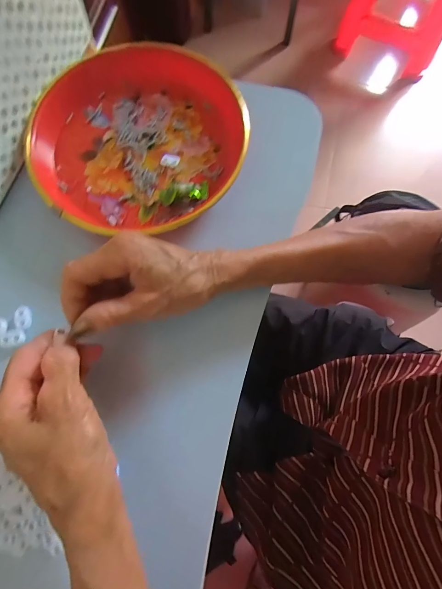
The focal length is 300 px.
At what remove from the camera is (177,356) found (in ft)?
0.98

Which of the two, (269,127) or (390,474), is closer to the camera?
(390,474)

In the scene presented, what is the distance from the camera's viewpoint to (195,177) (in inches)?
12.44

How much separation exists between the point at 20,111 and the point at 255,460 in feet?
1.61

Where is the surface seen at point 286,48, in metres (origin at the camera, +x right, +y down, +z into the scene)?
(0.265, -1.001, 1.227)

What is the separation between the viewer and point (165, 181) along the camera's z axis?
1.024ft

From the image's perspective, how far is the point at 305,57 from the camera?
1281mm

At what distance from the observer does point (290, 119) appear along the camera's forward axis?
0.36 m

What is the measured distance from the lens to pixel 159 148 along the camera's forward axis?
1.048 ft

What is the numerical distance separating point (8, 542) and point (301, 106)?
0.49m

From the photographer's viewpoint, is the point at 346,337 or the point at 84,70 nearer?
the point at 84,70

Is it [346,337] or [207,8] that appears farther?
[207,8]

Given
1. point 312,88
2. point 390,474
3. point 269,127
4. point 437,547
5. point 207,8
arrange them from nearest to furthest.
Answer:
1. point 437,547
2. point 390,474
3. point 269,127
4. point 312,88
5. point 207,8

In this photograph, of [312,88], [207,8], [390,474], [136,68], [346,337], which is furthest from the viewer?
[207,8]

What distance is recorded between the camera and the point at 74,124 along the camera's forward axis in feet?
1.07

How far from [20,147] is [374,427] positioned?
1.473 ft

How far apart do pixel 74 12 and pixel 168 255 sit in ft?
0.99

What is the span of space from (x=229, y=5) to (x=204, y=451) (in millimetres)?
1876

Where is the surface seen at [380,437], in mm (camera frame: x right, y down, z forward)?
(148, 133, 279)

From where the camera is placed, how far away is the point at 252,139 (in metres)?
0.39

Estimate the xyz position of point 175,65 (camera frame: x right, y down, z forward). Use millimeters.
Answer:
(-49, -248, 326)

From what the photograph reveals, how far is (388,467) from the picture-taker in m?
0.24

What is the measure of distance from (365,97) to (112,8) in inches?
40.86
